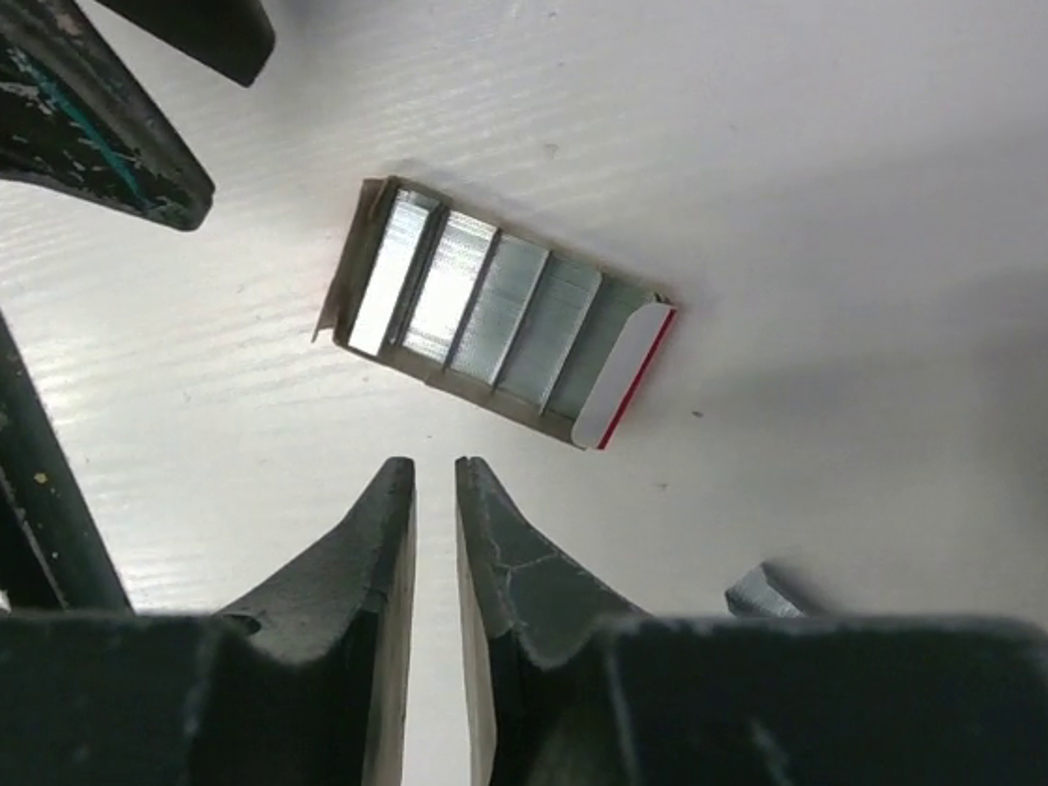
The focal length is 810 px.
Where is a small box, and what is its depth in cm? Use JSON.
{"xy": [476, 307], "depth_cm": 19.0}
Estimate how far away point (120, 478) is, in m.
0.229
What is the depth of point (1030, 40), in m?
0.153
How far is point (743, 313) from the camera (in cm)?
18.1
